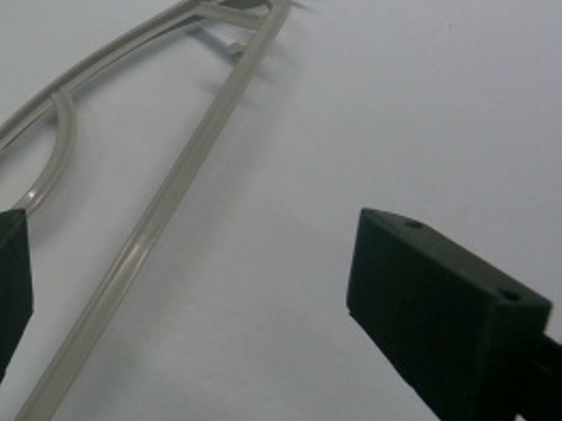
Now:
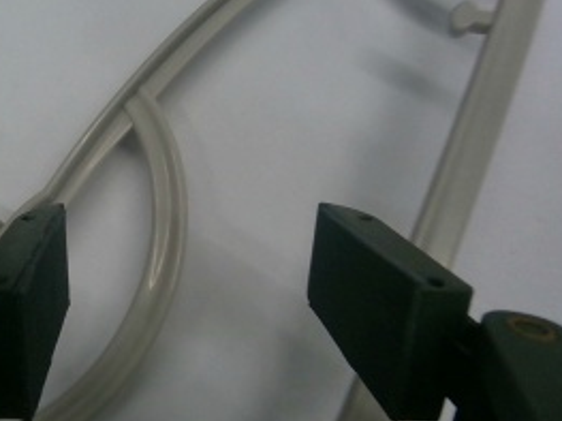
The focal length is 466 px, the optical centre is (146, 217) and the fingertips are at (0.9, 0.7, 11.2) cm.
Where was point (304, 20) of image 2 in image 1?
[166, 63]
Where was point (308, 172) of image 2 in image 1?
[158, 134]
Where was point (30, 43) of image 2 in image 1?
[4, 69]
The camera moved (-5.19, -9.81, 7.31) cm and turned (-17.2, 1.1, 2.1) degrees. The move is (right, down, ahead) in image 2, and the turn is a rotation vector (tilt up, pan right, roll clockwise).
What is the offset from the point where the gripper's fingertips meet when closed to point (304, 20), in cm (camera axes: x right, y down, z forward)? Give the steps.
Same point in image 1: (166, 63)
Lens distortion: small
Corrected for the turn = (166, 63) rotated by (17.2, -1.1, -2.1) degrees = (150, -116)
Disparity in x = 150 - 304 = -154 px
Pixels from centre = 150 - 146 = 4 px
Depth = (focal length × move right - pixels from centre × move ahead) / disparity = (466 × (-5.19) - 4 × 7.31) / (-154) = (-2418.54 - 29.24) / (-154) = -2447.78 / (-154) = 15.9 cm
Right of the camera = (x - centre x) × depth / focal length = (304 - 146) × 15.9 / 466 = 5.4 cm
Down from the camera = (y - centre y) × depth / focal length = (20 - 217) × 15.9 / 466 = -6.7 cm
From the fingertips = (right, down, depth) - fingertips = (5.4, -6.7, 15.9) - (0.9, 0.7, 11.2) = (4.5, -7.4, 4.7) cm
Is that point where the fingertips would close? no
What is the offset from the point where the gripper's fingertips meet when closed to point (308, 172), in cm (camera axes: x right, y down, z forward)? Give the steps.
Same point in image 1: (158, 134)
Lens distortion: small
Corrected for the turn = (158, 134) rotated by (17.2, -1.1, -2.1) degrees = (144, -24)
Disparity in y = -24 - 172 = -196 px
Pixels from centre = -24 - 217 = -241 px
Depth = (focal length × move down - pixels from centre × move ahead) / disparity = (466 × (-9.81) - (-241) × 7.31) / (-196) = (-4571.46 - (-1761.71)) / (-196) = -2809.75 / (-196) = 14.3 cm
Right of the camera = (x - centre x) × depth / focal length = (308 - 146) × 14.3 / 466 = 5.0 cm
Down from the camera = (y - centre y) × depth / focal length = (172 - 217) × 14.3 / 466 = -1.4 cm
From the fingertips = (right, down, depth) - fingertips = (5.0, -1.4, 14.3) - (0.9, 0.7, 11.2) = (4.1, -2.1, 3.1) cm
Is that point where the fingertips would close? no
